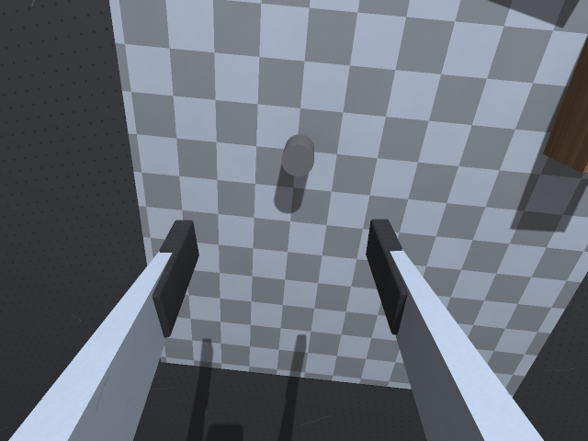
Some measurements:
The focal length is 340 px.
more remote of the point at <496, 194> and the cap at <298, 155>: point at <496, 194>
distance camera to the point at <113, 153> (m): 0.236
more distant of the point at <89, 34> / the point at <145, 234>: point at <145, 234>
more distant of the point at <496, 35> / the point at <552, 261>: point at <552, 261>
